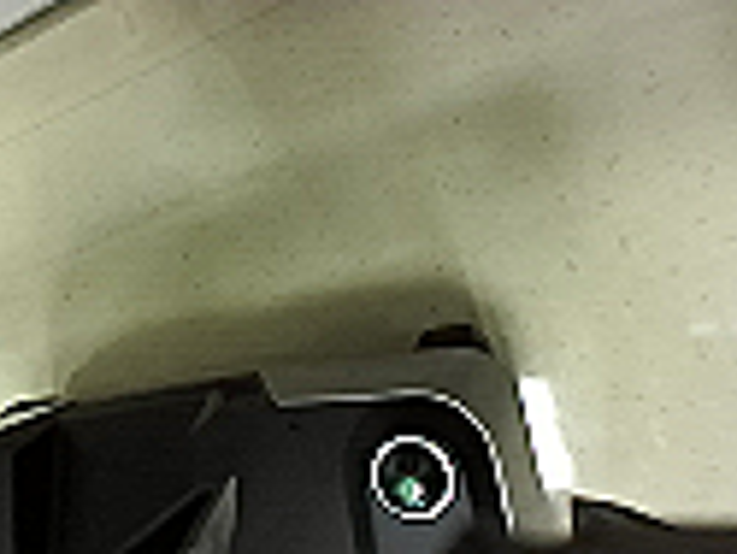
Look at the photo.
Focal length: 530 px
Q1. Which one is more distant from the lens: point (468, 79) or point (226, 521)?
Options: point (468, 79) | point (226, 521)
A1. point (468, 79)

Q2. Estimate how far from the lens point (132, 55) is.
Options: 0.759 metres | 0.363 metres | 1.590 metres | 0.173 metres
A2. 0.759 metres

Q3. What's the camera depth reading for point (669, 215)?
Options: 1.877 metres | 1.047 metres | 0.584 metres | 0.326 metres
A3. 0.584 metres

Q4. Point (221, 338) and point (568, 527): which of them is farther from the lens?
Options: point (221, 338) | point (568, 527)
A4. point (221, 338)

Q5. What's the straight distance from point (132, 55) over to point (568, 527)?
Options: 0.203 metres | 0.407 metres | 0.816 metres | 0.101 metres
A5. 0.816 metres

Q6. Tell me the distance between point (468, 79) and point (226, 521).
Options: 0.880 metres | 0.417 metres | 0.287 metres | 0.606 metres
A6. 0.606 metres

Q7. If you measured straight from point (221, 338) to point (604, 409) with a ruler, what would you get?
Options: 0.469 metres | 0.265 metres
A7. 0.469 metres

